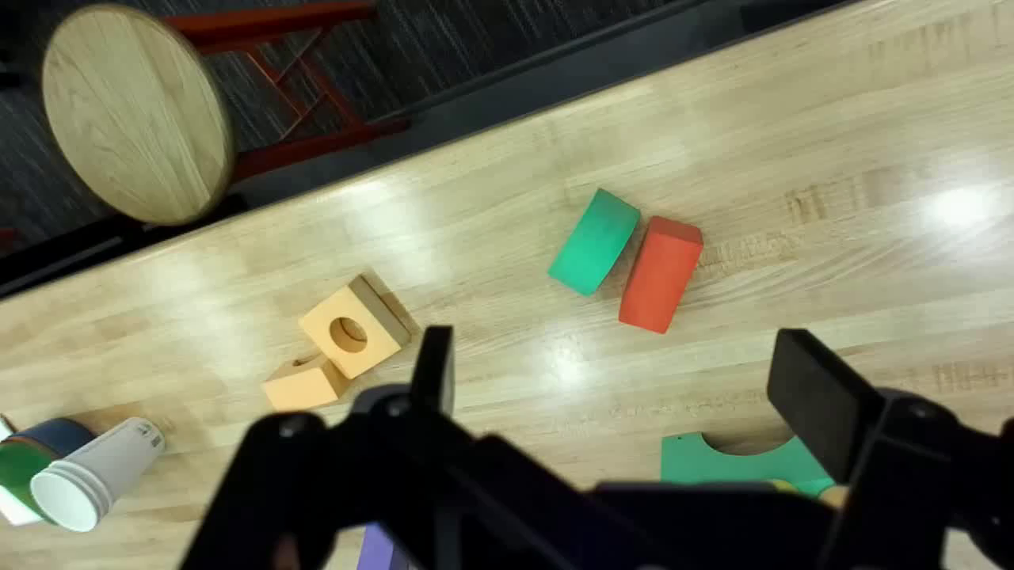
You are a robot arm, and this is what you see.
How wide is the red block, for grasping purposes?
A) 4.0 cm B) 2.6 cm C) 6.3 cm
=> A
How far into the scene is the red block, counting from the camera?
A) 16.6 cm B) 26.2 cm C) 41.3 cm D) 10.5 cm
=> C
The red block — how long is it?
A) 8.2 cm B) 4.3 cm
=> A
